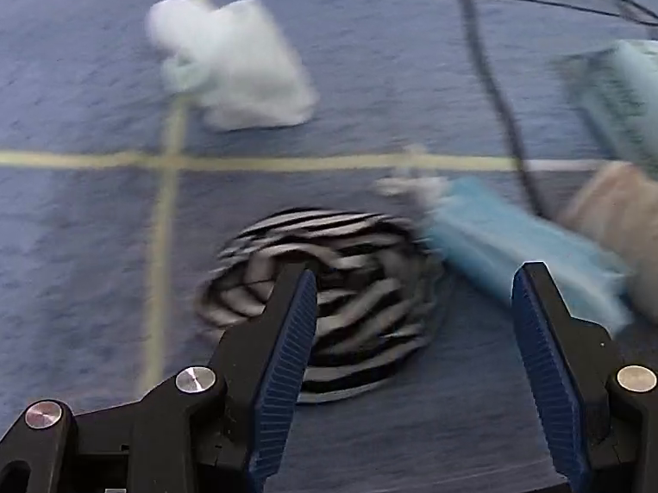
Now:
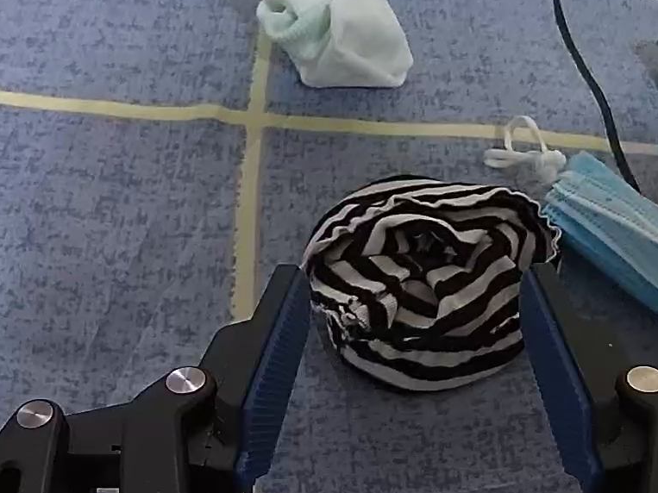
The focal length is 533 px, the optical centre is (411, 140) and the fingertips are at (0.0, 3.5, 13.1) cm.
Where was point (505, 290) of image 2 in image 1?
[389, 309]
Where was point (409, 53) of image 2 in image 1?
[311, 92]
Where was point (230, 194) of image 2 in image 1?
[147, 231]
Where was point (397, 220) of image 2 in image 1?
[278, 250]
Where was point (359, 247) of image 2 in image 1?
[246, 275]
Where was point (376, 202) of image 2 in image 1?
[266, 234]
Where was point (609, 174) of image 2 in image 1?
[493, 196]
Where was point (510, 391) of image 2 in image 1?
[393, 404]
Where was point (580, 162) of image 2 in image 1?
[466, 186]
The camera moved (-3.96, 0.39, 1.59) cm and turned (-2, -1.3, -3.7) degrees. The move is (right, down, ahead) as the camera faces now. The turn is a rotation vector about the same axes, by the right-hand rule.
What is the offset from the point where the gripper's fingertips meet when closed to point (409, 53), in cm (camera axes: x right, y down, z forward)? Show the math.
Same point in image 1: (311, 92)
Lens distortion: small
With the camera's turn undone = (311, 92) rotated by (2, 1.3, 3.7) degrees = (327, 67)
Shift in x = 327 - 409 = -82 px
Pixels from centre = 327 - 411 = -84 px
Depth = (focal length × move right - pixels from centre × move ahead) / shift = (533 × (-3.96) - (-84) × 1.59) / (-82) = (-2110.68 - (-133.56)) / (-82) = -1977.12 / (-82) = 24.1 cm
Right of the camera = (x - centre x) × depth / focal length = (409 - 411) × 24.1 / 533 = -0.1 cm
Down from the camera = (y - centre y) × depth / focal length = (53 - 140) × 24.1 / 533 = -3.9 cm
From the fingertips = (right, down, depth) - fingertips = (-0.1, -3.9, 24.1) - (0.0, 3.5, 13.1) = (-0.1, -7.4, 11.0) cm
Would closing now pinch that exact spot? no
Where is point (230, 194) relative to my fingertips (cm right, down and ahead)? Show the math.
Same point in image 1: (147, 231)
Lens distortion: too large to triangulate
Estimated depth ≈ 18.1 cm
Right of the camera ≈ -6.4 cm
Down from the camera ≈ 1.9 cm
From the fingertips = (right, down, depth) - fingertips = (-6.4, 1.9, 18.1) - (0.0, 3.5, 13.1) = (-6.4, -1.6, 5.0) cm
Would closing now pinch that exact spot? no
